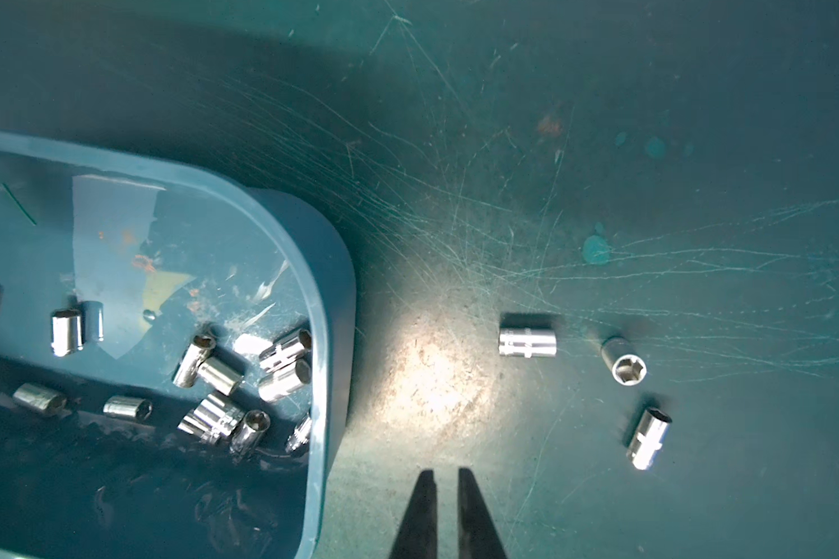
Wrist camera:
> Once the photo is flipped top to bottom, which side of the frame holds the short socket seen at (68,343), left or right?
left
> To centre the short socket in the photo, should the short socket be slid right or left, as seen from the camera?
right
> In a horizontally flipped print of this photo, which half, right or left, should you tell a friend to check for the part of the translucent blue-grey storage box seen at (83,494)?
right
> Going by the picture, should the translucent blue-grey storage box seen at (83,494) be shifted left or right to make it more off-centre?
left
